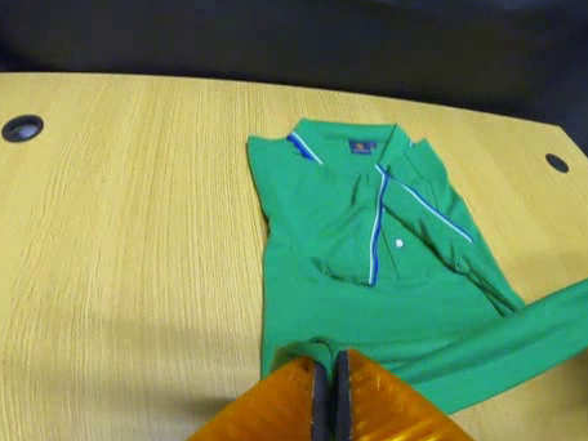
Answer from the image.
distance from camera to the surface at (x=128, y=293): 30 centimeters
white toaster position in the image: not in this picture
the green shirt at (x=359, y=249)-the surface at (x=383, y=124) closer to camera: the green shirt at (x=359, y=249)
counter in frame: true
